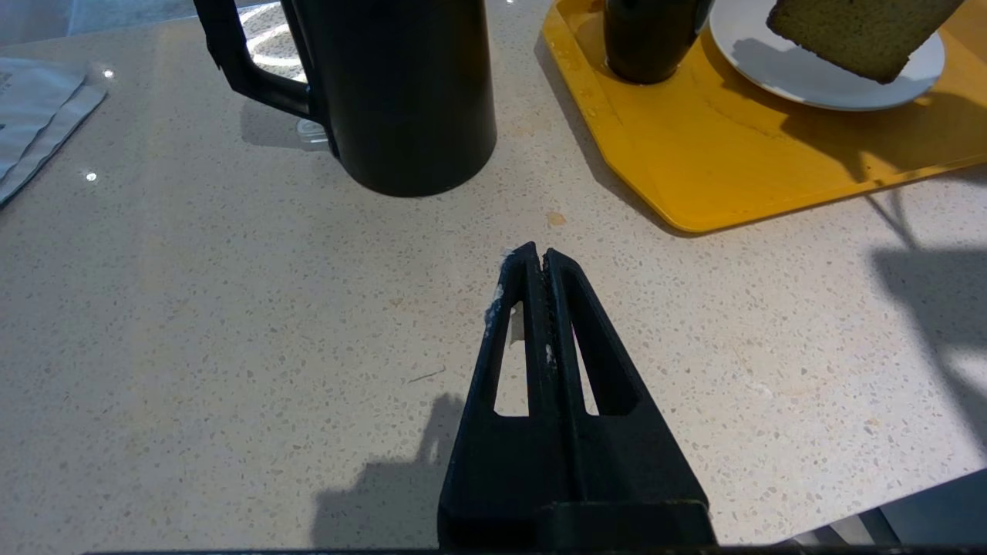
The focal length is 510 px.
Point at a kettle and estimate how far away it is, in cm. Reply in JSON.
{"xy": [401, 92], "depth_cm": 31.4}
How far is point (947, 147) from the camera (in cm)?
41.5
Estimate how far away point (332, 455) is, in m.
0.30
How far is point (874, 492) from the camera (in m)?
0.29
